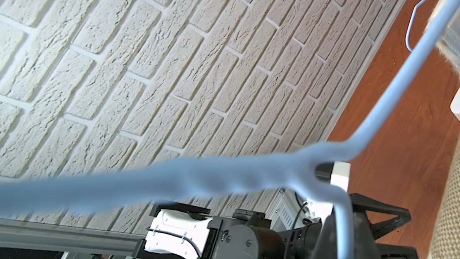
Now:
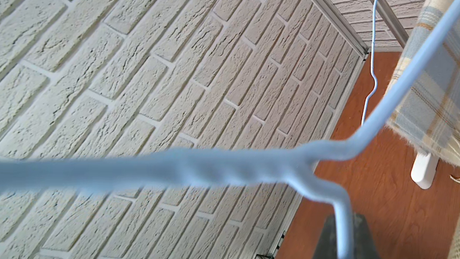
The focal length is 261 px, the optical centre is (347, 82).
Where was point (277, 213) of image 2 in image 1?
[313, 132]
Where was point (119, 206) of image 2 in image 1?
[177, 105]
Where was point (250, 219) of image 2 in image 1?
[289, 134]
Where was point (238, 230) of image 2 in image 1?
[278, 142]
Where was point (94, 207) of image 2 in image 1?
[158, 103]
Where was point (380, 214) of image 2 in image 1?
[413, 142]
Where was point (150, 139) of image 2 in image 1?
[200, 49]
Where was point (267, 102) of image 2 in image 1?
[307, 26]
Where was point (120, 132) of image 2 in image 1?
[174, 39]
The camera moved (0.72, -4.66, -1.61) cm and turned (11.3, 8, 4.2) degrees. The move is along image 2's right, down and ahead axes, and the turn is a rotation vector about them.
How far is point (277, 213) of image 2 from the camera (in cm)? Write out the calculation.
In image 1: (313, 132)
Lens distortion: small, but non-square pixels can throw off triangulation
Estimated depth ~ 82.6 cm
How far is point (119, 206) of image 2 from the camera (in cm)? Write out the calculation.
In image 1: (177, 105)
Lens distortion: small, but non-square pixels can throw off triangulation
Estimated depth ~ 56.3 cm
